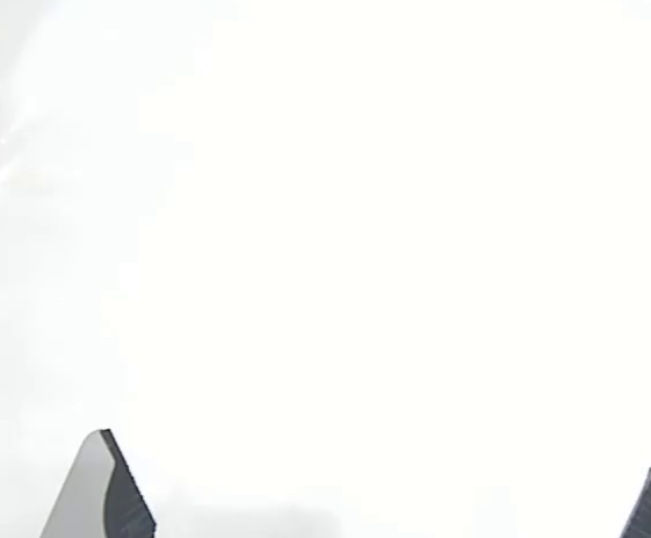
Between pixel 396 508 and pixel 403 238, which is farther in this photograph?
pixel 403 238

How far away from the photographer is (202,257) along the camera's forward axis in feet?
0.842

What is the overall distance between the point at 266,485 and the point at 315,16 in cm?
27.0

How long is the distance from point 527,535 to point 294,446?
0.302 ft

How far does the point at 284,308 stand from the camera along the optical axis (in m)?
0.241

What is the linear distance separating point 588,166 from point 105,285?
23.8cm

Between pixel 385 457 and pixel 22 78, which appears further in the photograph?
pixel 22 78

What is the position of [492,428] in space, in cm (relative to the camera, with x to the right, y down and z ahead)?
(6.3, 6.4, 20.7)

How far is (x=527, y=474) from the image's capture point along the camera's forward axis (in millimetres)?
195

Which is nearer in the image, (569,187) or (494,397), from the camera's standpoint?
(494,397)

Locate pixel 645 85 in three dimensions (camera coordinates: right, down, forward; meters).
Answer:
(0.190, -0.110, 0.330)

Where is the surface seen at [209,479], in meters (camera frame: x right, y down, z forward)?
(-0.043, 0.077, 0.200)

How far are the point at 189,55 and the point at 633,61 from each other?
0.260 metres

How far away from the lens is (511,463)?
19.8 cm

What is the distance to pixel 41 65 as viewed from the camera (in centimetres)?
32.7

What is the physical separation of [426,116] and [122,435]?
212mm

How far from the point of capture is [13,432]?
21.3cm

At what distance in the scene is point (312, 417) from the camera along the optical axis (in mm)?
213

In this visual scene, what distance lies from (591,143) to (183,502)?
0.265m

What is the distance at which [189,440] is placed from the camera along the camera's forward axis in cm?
20.9

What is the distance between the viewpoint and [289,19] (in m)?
0.351
